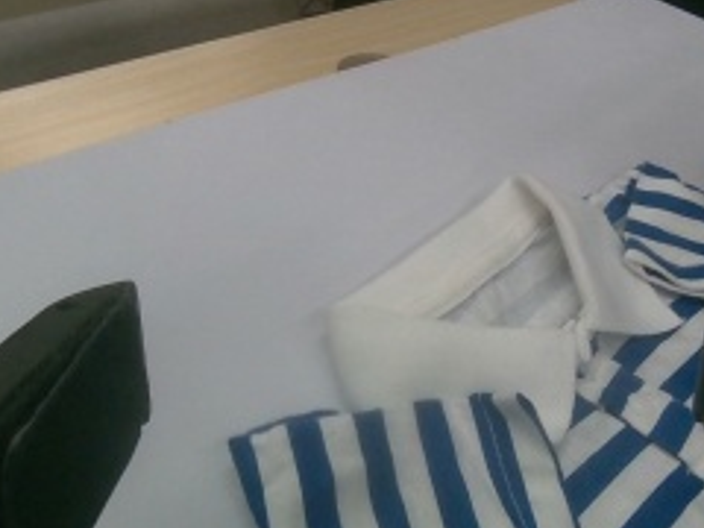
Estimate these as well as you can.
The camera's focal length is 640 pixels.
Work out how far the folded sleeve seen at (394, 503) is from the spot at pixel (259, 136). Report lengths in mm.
~185 millimetres
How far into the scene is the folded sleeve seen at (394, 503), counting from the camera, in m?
~0.175 metres
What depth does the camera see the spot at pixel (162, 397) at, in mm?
~194 millimetres
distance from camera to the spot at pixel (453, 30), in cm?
~45.9 centimetres
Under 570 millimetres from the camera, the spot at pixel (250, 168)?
Yes
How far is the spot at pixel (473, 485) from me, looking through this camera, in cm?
~18.1 centimetres
